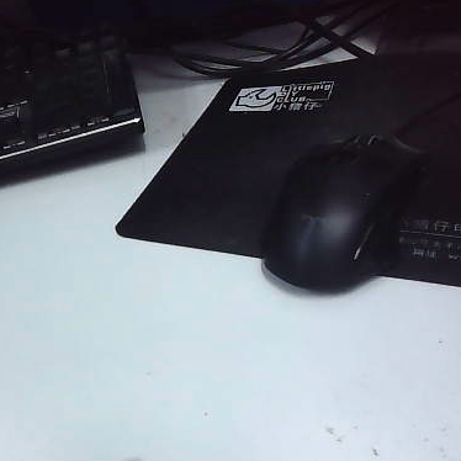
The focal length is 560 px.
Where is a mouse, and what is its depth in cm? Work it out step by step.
Position in the image: (337, 228)
Endpoints: (280, 192), (397, 231)
Apparent size = sqrt((397 - 280)**2 + (231 - 192)**2) = 123 px
True size ~ 6.1 cm
Distance from the camera = focal length * true size / apparent size = 560 * 6.1 / 123 = 27.8 cm
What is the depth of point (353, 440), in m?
0.218
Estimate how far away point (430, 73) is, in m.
0.405
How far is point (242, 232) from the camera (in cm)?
32.1
